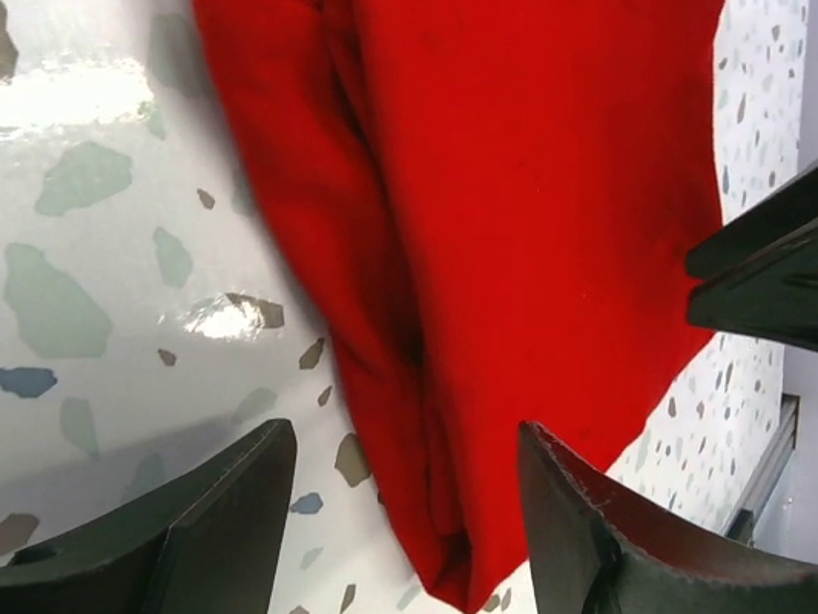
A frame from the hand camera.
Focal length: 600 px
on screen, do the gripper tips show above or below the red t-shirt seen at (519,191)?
The gripper tips appear below the red t-shirt seen at (519,191) in the image.
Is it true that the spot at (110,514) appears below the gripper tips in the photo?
Yes.
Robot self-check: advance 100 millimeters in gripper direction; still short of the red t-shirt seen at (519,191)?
no
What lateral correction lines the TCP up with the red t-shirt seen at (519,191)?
My estimate is 3.5 centimeters to the right.
